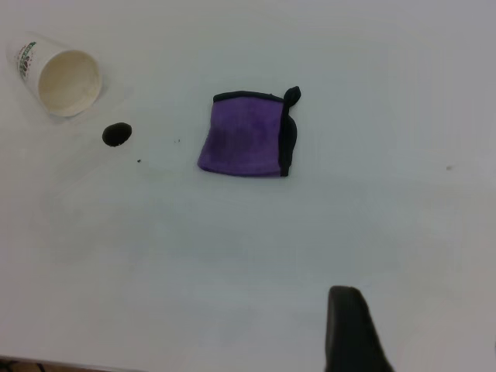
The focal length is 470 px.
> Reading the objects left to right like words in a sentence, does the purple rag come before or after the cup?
after
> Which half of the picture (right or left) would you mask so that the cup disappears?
left
